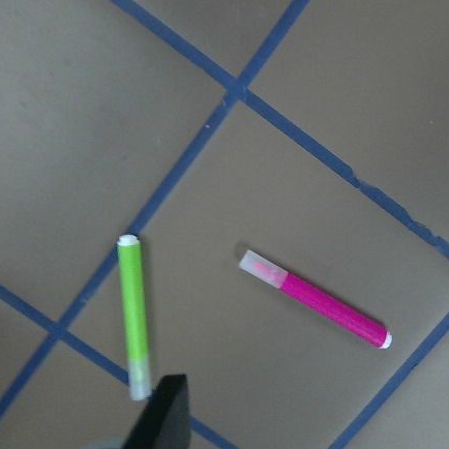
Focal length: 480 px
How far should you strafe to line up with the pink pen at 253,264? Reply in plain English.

Centering the tool tip on the pink pen at 253,264 calls for a sideways translation of 1.8 in left.

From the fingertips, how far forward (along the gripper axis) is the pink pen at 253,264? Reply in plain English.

The along-axis distance from the fingertips to the pink pen at 253,264 works out to 8.2 in.

